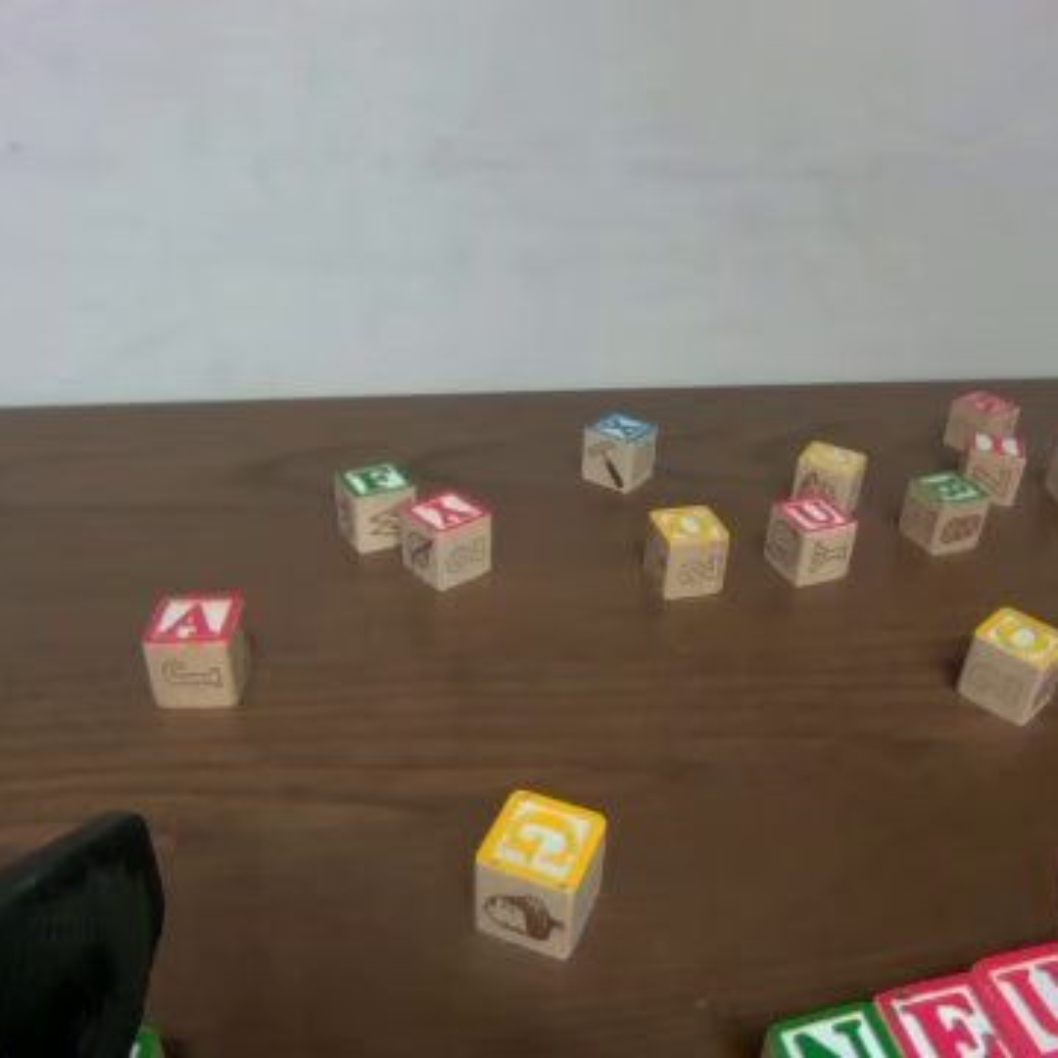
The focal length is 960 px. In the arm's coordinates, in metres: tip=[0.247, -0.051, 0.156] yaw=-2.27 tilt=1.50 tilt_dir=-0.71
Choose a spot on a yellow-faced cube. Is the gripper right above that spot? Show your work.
Yellow-faced cube: at (545, 847)
Spot straight below the gripper: below the picture
Gap right in the picture ≈ -0.006 m
Gap up in the picture ≈ 0.123 m
Picture right, in the arm's axes = (cos(yaw), sin(yaw)) = (cos(-2.27), sin(-2.27)) = (-0.644, -0.765)
Picture up, in the arm's axes = (-sin(yaw), cos(yaw)) = (0.765, -0.644)
Move = gap right · picture right + gap up · picture up = -0.006 · (-0.644, -0.765) + 0.123 · (0.765, -0.644) = (0.098, -0.075) m
Target = tip + move = (0.247, -0.051) + (0.098, -0.075) = (0.345, -0.126) m
Distance to move = √(0.098² + (-0.075)²) = 0.123 m
Lined up (within 0.02 m)? 0.123 ≥ 0.02, so no
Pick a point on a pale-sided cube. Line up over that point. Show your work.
Pale-sided cube: at (192, 636)
Spot straight below the gripper: below the picture
Gap right in the picture ≈ -0.136 m
Gap up in the picture ≈ 0.208 m
Picture right, in the arm's axes = (cos(yaw), sin(yaw)) = (cos(-2.27), sin(-2.27)) = (-0.644, -0.765)
Picture up, in the arm's axes = (-sin(yaw), cos(yaw)) = (0.765, -0.644)
Move = gap right · picture right + gap up · picture up = -0.136 · (-0.644, -0.765) + 0.208 · (0.765, -0.644) = (0.247, -0.030) m
Target = tip + move = (0.247, -0.051) + (0.247, -0.030) = (0.494, -0.081) m
Distance to move = √(0.247² + (-0.030)²) = 0.249 m
Lined up before moving (within 0.02 m)? 0.249 ≥ 0.02, so no
